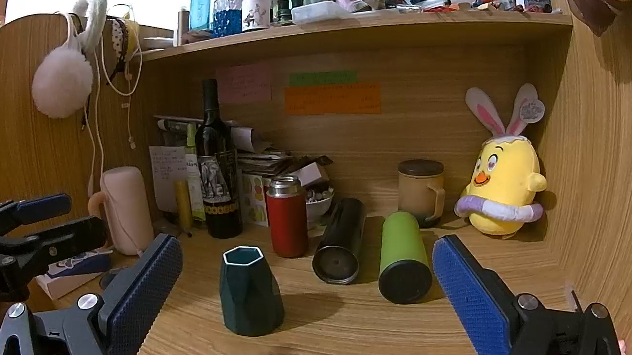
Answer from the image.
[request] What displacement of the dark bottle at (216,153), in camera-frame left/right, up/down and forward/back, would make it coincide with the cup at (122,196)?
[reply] 14.8 cm left / 7.3 cm down / 8.5 cm back
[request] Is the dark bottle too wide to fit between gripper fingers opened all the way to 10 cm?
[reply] nope
